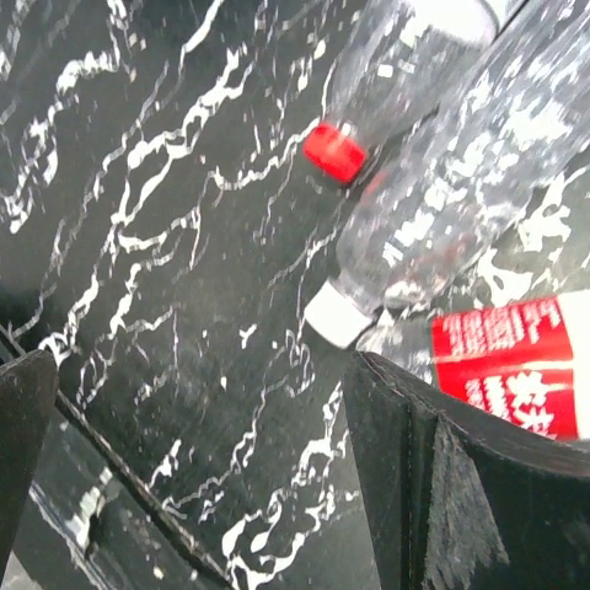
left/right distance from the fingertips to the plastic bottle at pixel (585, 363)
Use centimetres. It comes to 14.6cm to the right.
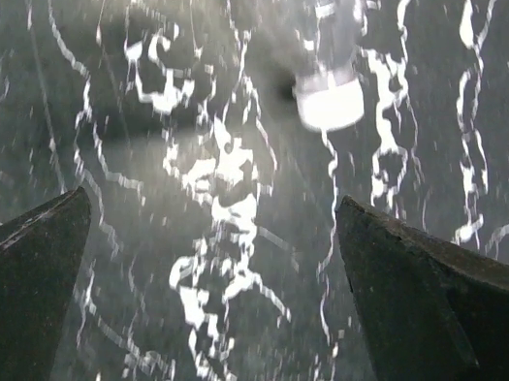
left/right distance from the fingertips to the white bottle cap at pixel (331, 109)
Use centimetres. It comes to 5.7cm to the right.
